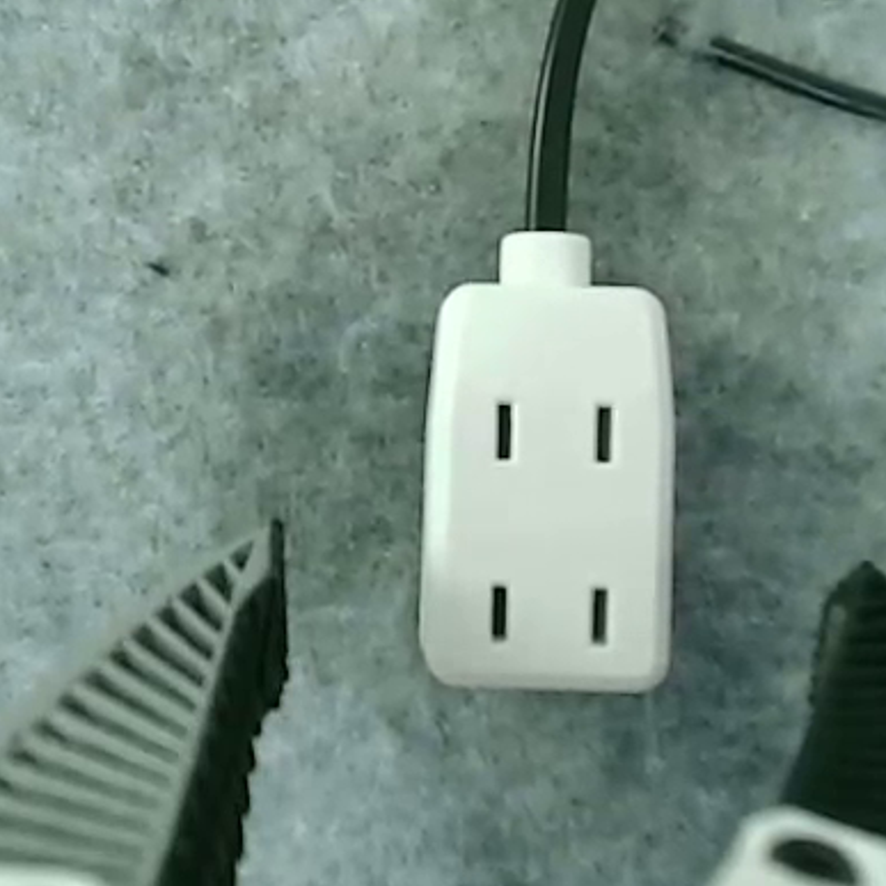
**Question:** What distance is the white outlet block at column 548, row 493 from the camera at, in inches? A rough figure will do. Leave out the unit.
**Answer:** 5

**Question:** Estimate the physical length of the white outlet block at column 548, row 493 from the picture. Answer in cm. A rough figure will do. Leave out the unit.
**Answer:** 5

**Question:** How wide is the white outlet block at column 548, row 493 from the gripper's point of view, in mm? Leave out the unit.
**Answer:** 28

